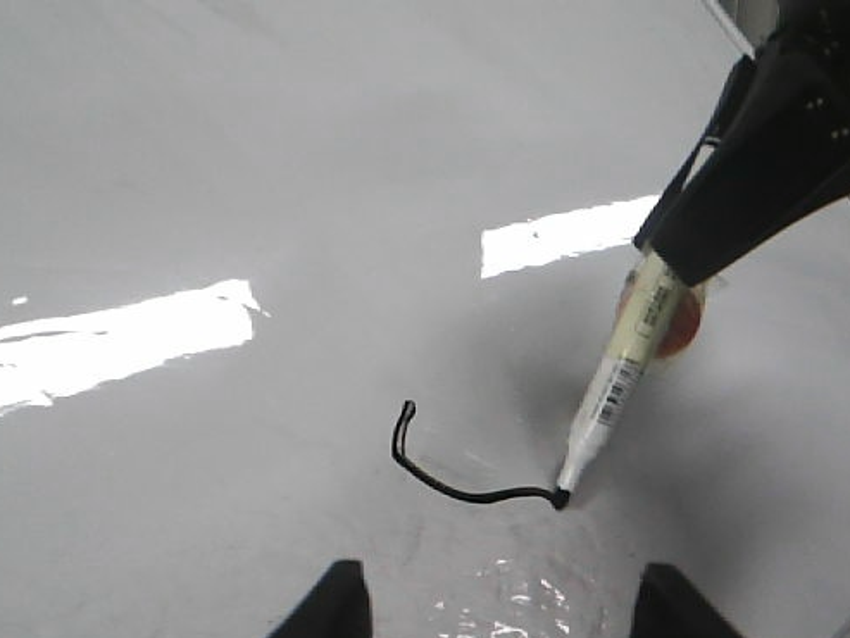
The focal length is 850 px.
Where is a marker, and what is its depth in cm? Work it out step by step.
Location: (643, 323)
Opposite edges: (554, 493), (667, 266)
Size in pixels = √((667 − 554)² + (493 − 266)²) = 254 px
Actual size ≈ 8.6 cm
Distance from the camera = focal length × actual size ÷ size in pixels = 850 × 8.6 ÷ 254 = 28.8 cm
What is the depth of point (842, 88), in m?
0.244
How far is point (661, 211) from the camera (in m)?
0.289
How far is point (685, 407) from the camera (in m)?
0.375
